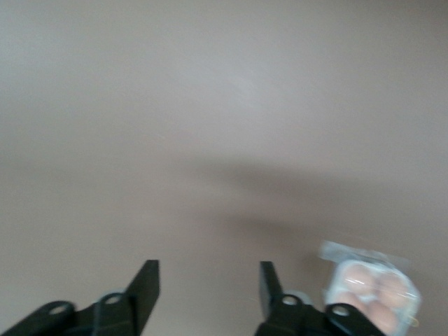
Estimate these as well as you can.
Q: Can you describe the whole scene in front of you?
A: You are looking at a plain, pale greyish-beige surface with a soft, blurry shadow across it. Two black gripper jaws reach in from the bottom edge. At the lower right, next to the right jaw, there is a clear plastic-wrapped package with rounded, pinkish-beige items inside.
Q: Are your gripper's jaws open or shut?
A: Open
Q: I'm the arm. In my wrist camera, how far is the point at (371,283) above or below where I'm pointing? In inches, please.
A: The point at (371,283) is 4.8 inches down.
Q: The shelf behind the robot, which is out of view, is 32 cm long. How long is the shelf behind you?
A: 32 cm
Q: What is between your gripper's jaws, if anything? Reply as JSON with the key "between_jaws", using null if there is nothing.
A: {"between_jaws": null}
